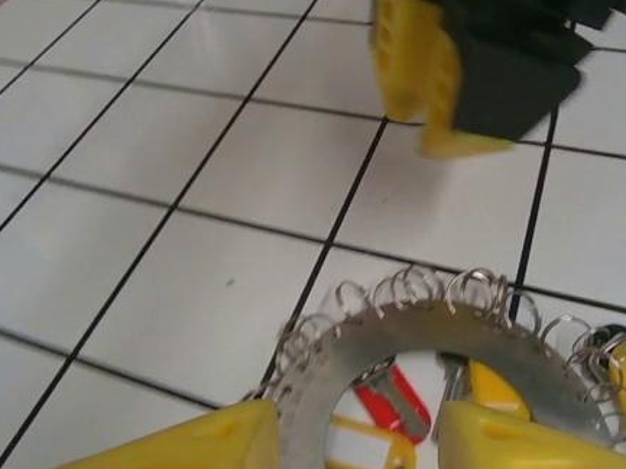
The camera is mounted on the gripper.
Distance between the point at (107, 408) and the point at (198, 132) please
Give it in inches. Return JSON.
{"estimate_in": 7.3}
Distance between the point at (207, 6) and the point at (356, 320) please
Give it in inches. Return JSON.
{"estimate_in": 13.0}
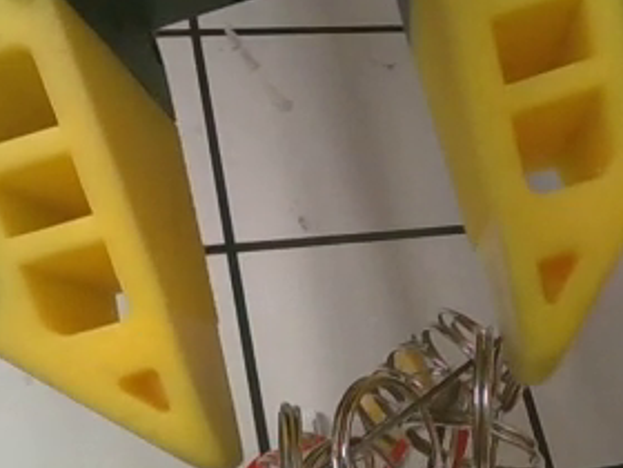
Distance between the point at (67, 324) and the point at (437, 275) please
Give it in inches. Return JSON.
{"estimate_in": 9.6}
Distance between the point at (466, 313) and the point at (599, 431) please
Give it in inches. Return JSON.
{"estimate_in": 2.5}
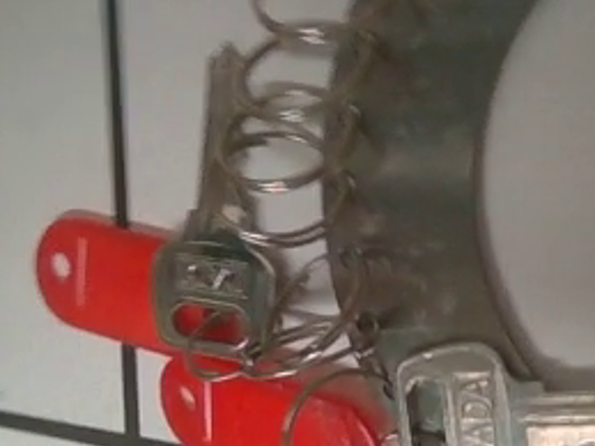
Distance between the point at (322, 24) and the point at (444, 178) please
Give it in inches. Return JSON.
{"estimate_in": 1.3}
Distance between the point at (93, 279) and the point at (524, 357) please
Give it in inches. Return JSON.
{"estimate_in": 3.4}
